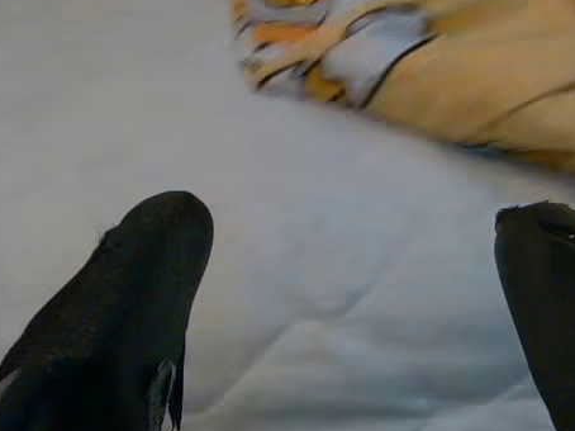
| the spot at pixel (398, 230) vs the spot at pixel (202, 31) farther | The spot at pixel (202, 31) |
| depth margin the spot at pixel (364, 29) over the spot at pixel (291, 398) | 3.8 inches |
| distance from the spot at pixel (63, 159) to the spot at pixel (398, 230) | 11.0 inches |
| the spot at pixel (308, 405) distance to camera | 13.3 inches |
| the spot at pixel (419, 337) distance from viewpoint | 13.2 inches |
| the spot at pixel (63, 159) camera distance | 17.0 inches |
